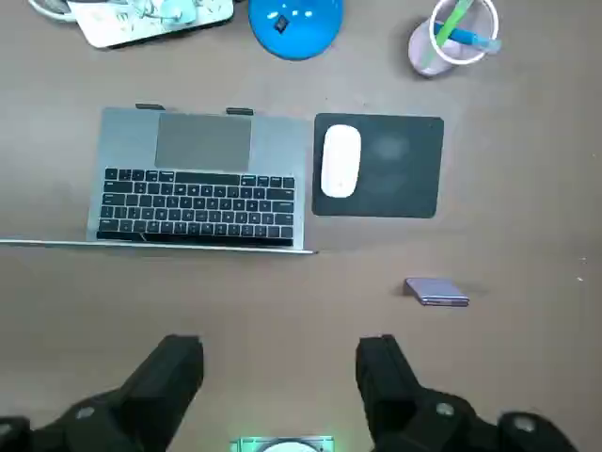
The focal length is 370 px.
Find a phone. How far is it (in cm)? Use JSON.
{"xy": [437, 291], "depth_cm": 56.8}
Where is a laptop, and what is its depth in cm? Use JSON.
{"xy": [198, 184], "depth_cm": 52.6}
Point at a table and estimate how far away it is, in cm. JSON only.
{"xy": [527, 312], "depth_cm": 65.2}
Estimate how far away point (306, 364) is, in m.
0.658
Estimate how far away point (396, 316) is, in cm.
64.5
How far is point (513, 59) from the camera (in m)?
0.562
